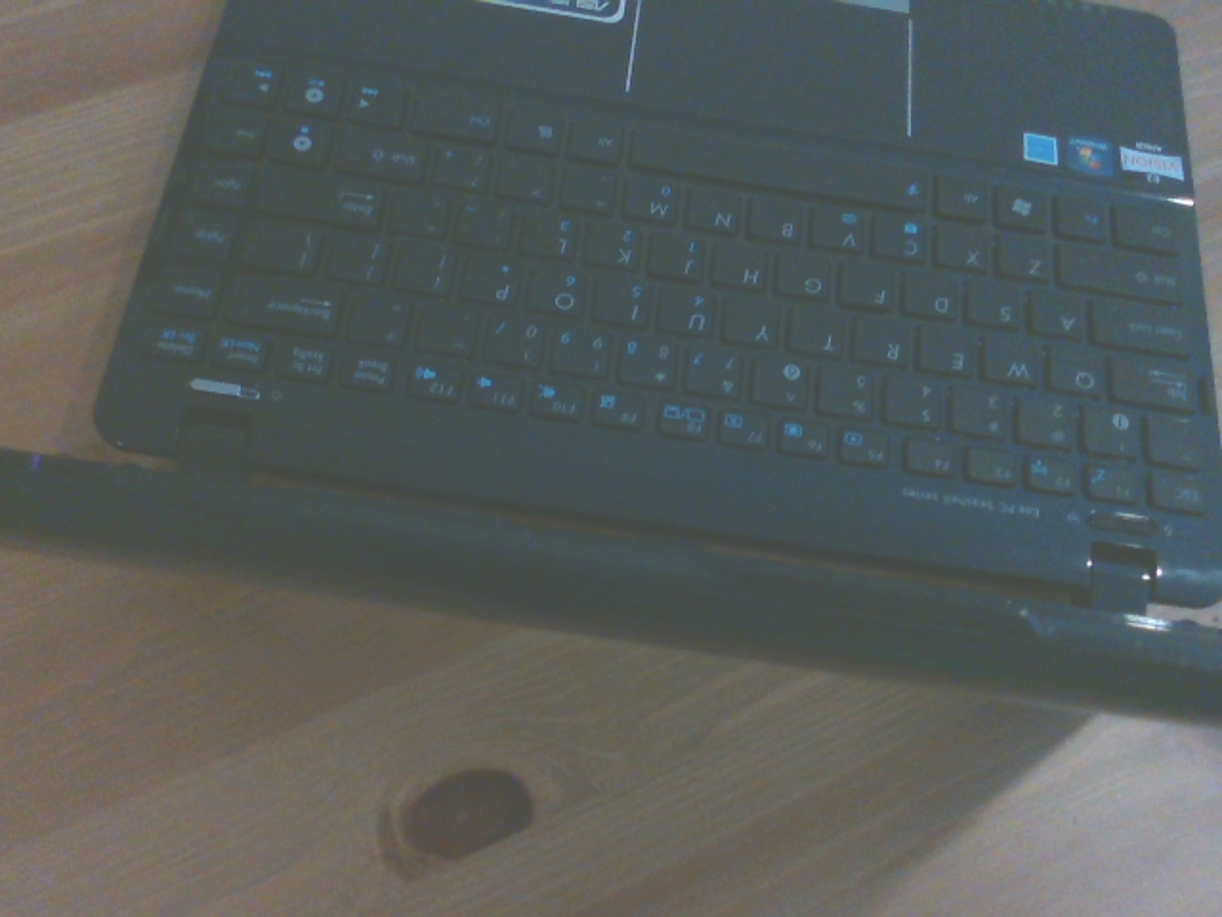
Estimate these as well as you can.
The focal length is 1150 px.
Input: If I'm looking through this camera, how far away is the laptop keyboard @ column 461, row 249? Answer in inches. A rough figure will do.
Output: 13 in.
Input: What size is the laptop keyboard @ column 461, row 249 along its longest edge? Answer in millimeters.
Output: 294 mm.
